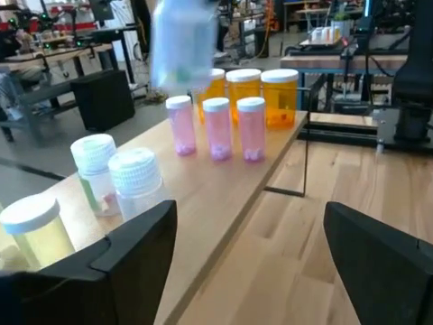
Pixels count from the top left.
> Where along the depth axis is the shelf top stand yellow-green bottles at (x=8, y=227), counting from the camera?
142 mm
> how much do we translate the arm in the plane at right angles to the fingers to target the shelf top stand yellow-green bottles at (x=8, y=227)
Left: 119 mm / down: 22 mm
